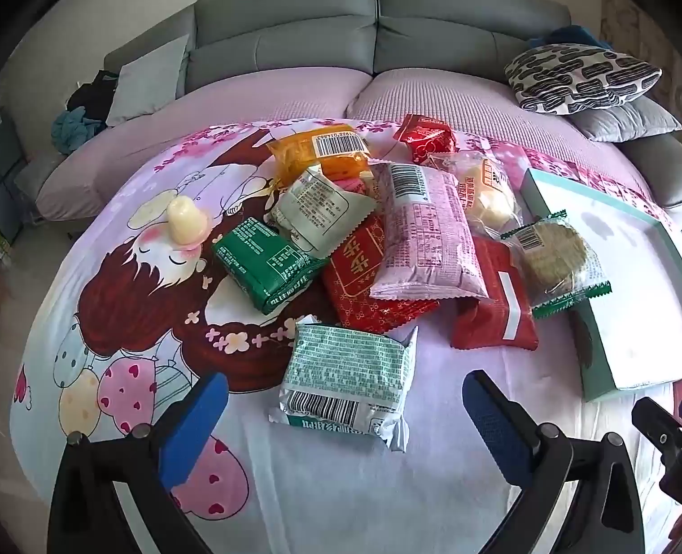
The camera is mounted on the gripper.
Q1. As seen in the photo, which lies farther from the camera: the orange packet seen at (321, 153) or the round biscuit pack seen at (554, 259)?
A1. The orange packet.

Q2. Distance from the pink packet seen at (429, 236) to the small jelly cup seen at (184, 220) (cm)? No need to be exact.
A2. Around 19 cm.

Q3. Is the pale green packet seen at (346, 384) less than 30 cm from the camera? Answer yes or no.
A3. Yes.

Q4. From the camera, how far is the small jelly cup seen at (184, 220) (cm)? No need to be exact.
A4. Around 21 cm.

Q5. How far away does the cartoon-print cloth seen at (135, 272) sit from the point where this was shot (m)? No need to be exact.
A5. Around 0.20 m.

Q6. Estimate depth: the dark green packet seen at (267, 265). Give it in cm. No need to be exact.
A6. Around 17 cm.

